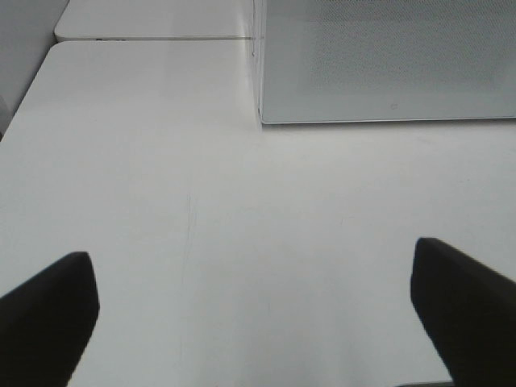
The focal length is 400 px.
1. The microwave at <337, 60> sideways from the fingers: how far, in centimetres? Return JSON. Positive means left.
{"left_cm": -10.3}
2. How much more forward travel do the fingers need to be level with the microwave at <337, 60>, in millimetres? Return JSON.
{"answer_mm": 393}
